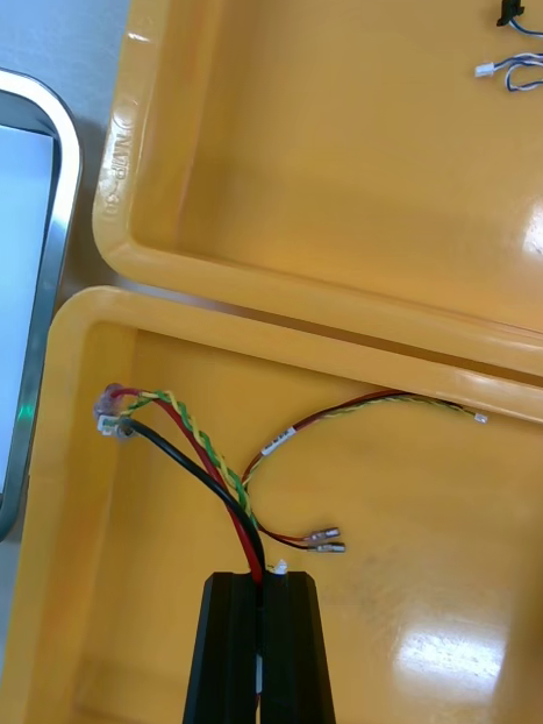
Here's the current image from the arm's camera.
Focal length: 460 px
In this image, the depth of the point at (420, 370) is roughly 19.4 cm.
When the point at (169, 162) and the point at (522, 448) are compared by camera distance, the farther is the point at (522, 448).
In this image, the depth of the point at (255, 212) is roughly 24.9 cm.
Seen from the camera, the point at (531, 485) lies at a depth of 26.7 cm.
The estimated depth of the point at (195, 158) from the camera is 24.5 cm.
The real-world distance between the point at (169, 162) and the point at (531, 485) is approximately 26.5 cm.
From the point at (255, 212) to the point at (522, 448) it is 20.2 cm.
